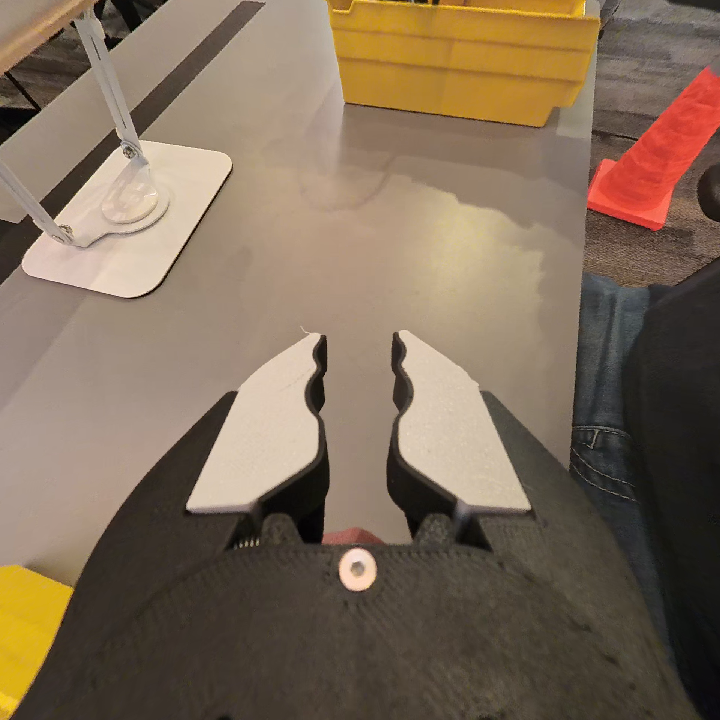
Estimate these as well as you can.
**How far does the grey counter at (x=389, y=233) lie from the point of view of this shot?**
32.9 cm

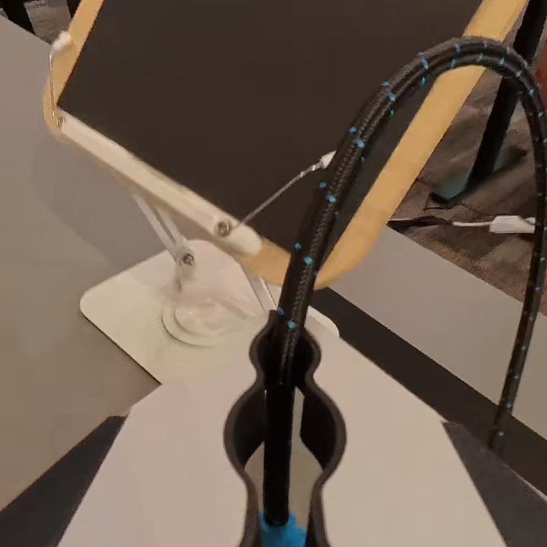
**How far does the spot at pixel (x=296, y=352) lie from the point of view of this shot?**
12.2 cm

